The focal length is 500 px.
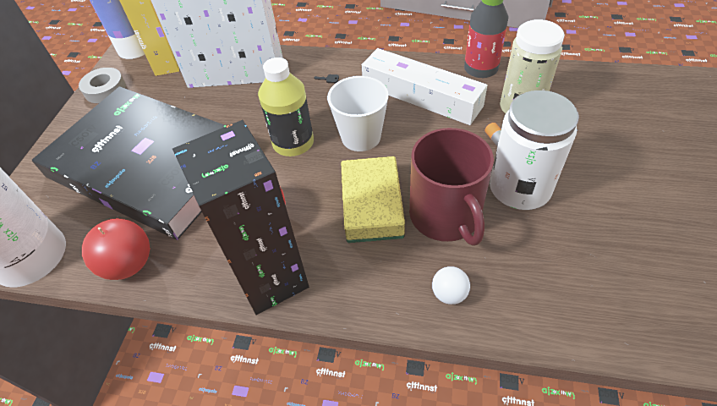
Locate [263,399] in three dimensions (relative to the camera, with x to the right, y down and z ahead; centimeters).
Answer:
(-22.9, 47.4, 120.0)

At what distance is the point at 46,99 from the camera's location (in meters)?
0.982

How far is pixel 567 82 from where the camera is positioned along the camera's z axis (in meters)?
0.749

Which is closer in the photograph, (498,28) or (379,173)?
(379,173)

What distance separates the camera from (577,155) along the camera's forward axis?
2.168 ft

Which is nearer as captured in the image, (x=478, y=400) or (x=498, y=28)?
(x=498, y=28)

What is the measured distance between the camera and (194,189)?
1.308 ft

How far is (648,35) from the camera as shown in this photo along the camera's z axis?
1964mm

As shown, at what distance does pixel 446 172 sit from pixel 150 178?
374 millimetres

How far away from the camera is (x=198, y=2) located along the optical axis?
0.681 meters

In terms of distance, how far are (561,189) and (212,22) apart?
20.73 inches

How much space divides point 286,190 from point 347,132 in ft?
0.365

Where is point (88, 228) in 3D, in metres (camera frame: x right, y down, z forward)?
(-0.345, 0.033, 0.635)

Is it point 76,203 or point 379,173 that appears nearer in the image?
point 379,173

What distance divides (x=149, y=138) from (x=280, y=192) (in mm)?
343

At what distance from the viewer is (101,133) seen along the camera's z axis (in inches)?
27.20

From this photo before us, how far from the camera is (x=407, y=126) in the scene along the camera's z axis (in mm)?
713
